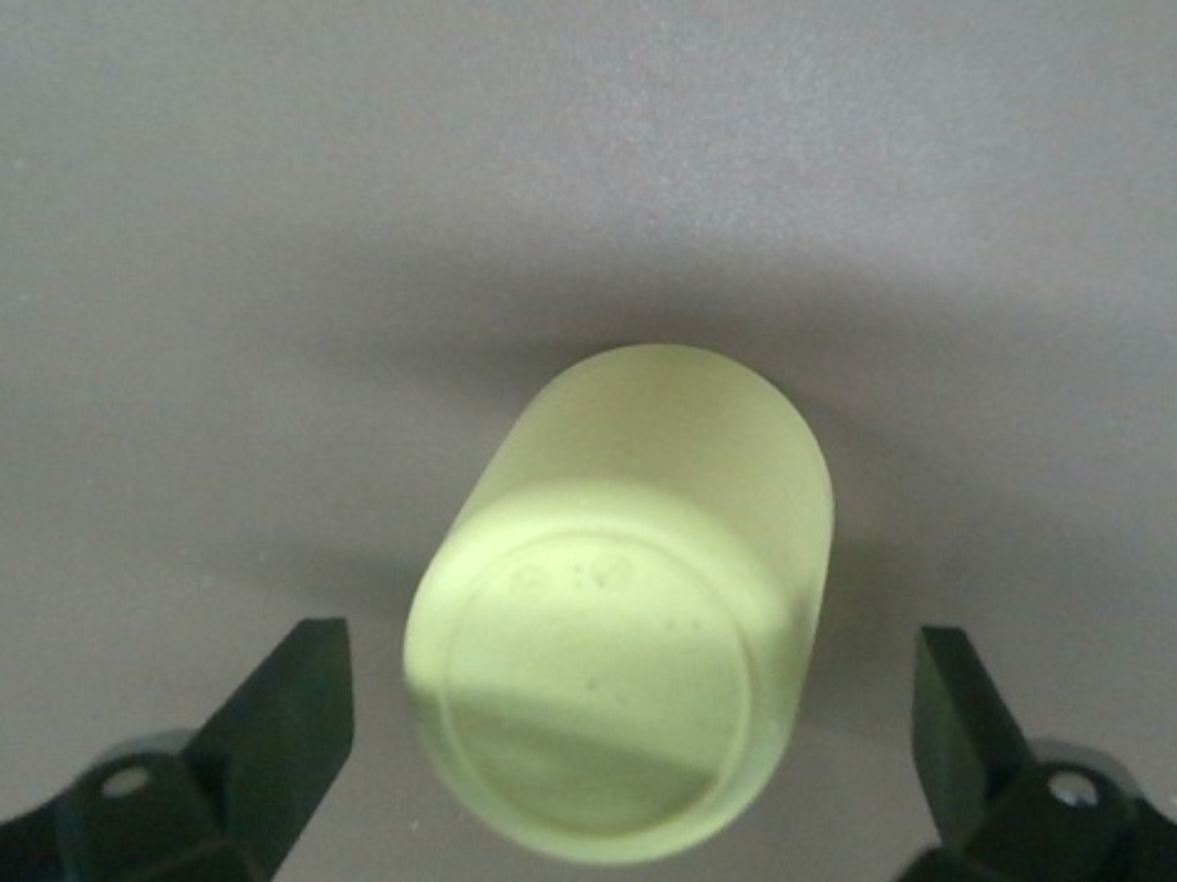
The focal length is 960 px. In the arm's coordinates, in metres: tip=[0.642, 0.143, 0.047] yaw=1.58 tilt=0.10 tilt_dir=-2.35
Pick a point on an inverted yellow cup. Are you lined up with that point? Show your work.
Inverted yellow cup: at (628, 635)
Spot straight below the gripper: (641, 650)
Gap right in the picture ≈ 0.003 m
Gap up in the picture ≈ 0.016 m
Picture right, in the arm's axes = (cos(yaw), sin(yaw)) = (cos(1.58), sin(1.58)) = (-0.009, 1.000)
Picture up, in the arm's axes = (-sin(yaw), cos(yaw)) = (-1.000, -0.009)
Move = gap right × picture right + gap up × picture up = 0.003 × (-0.009, 1.000) + 0.016 × (-1.000, -0.009) = (-0.016, 0.003) m
New position = tip + move = (0.642, 0.143) + (-0.016, 0.003) = (0.626, 0.146) m
Distance to move = √((-0.016)² + 0.003²) = 0.016 m
Lined up (within 0.02 m)? 0.016 < 0.02, so yes
